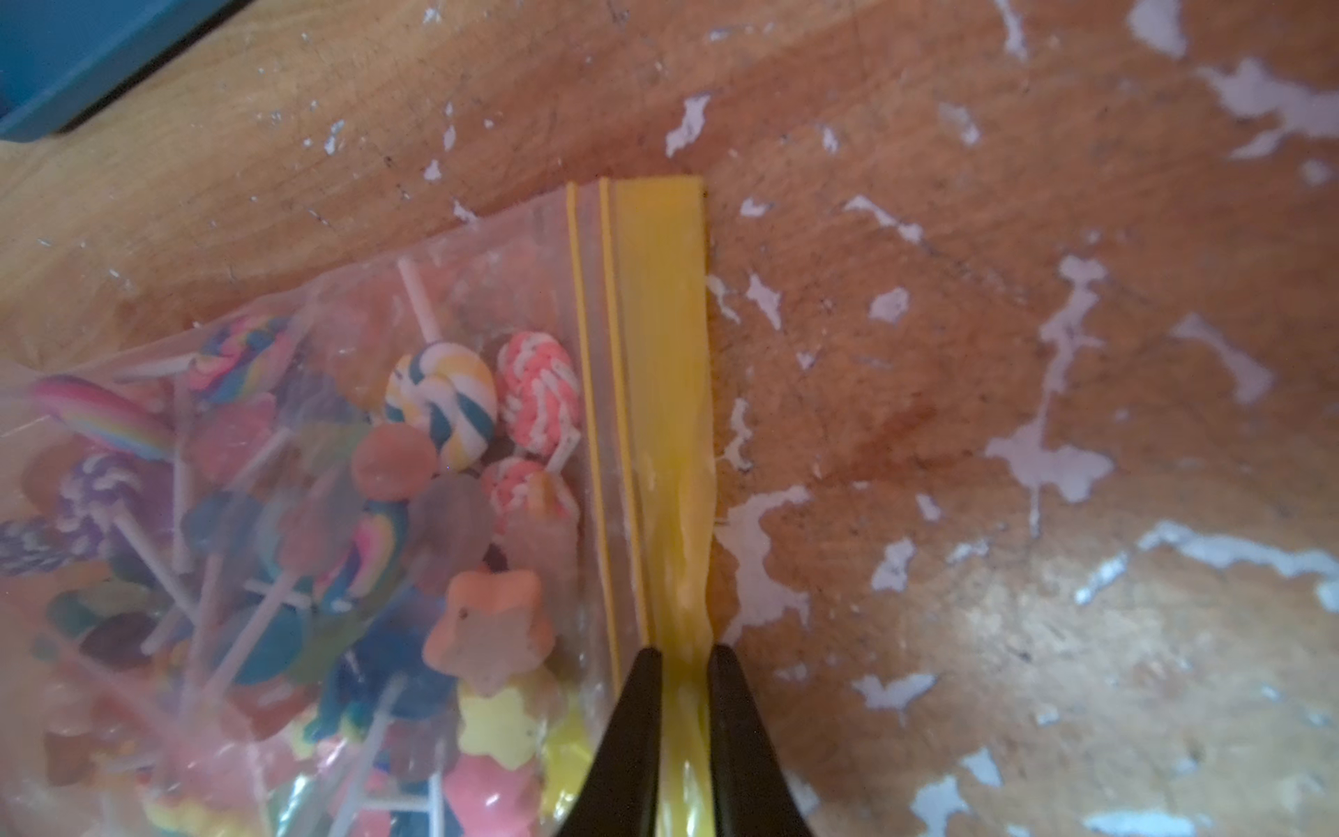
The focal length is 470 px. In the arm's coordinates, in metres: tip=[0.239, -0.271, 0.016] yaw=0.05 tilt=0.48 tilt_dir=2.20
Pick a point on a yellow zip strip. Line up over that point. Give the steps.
Yellow zip strip: at (593, 463)
Where the gripper would land: (680, 665)
Offset right in the picture ~ -0.019 m
Offset up in the picture ~ 0.039 m
Picture right, in the arm's axes = (cos(yaw), sin(yaw)) = (cos(0.05), sin(0.05)) = (0.999, 0.050)
Picture up, in the arm's axes = (-sin(yaw), cos(yaw)) = (-0.050, 0.999)
Move = offset right * picture right + offset up * picture up = -0.019 * (0.999, 0.050) + 0.039 * (-0.050, 0.999) = (-0.021, 0.038) m
New position = tip + move = (0.239, -0.271) + (-0.021, 0.038) = (0.218, -0.233) m
Distance to move = sqrt((-0.021)**2 + 0.038**2) = 0.043 m
Lined up to begin with (within 0.02 m)? 0.043 >= 0.02, so no
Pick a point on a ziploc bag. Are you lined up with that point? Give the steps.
Ziploc bag: at (356, 536)
Where the gripper would land: (680, 665)
Offset right in the picture ~ -0.066 m
Offset up in the picture ~ 0.025 m
Picture right, in the arm's axes = (cos(yaw), sin(yaw)) = (cos(0.05), sin(0.05)) = (0.999, 0.050)
Picture up, in the arm's axes = (-sin(yaw), cos(yaw)) = (-0.050, 0.999)
Move = offset right * picture right + offset up * picture up = -0.066 * (0.999, 0.050) + 0.025 * (-0.050, 0.999) = (-0.067, 0.022) m
New position = tip + move = (0.239, -0.271) + (-0.067, 0.022) = (0.172, -0.249) m
Distance to move = sqrt((-0.067)**2 + 0.022**2) = 0.071 m
Lined up (within 0.02 m)? 0.071 >= 0.02, so no
